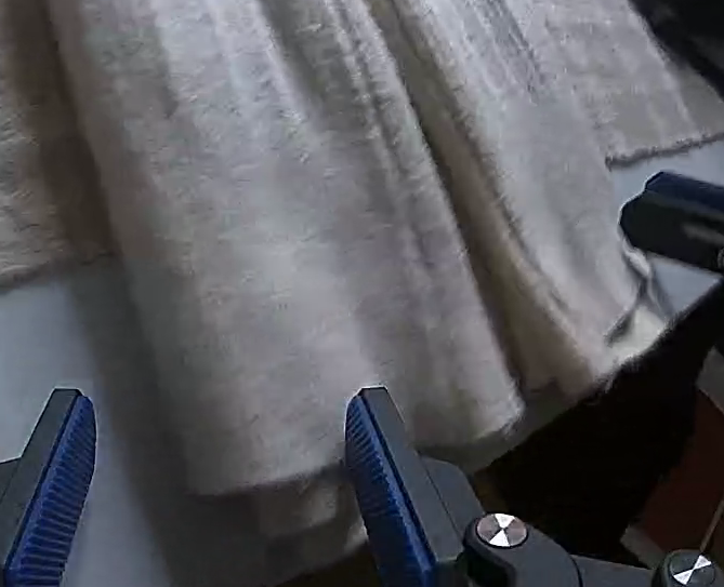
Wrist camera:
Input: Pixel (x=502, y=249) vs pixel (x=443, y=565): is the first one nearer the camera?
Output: no
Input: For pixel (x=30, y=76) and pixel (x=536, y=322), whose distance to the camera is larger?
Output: pixel (x=536, y=322)
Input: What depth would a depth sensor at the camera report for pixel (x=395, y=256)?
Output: approx. 0.179m
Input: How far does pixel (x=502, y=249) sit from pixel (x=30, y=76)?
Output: approx. 0.150m
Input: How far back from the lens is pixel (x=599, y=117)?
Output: approx. 0.301m
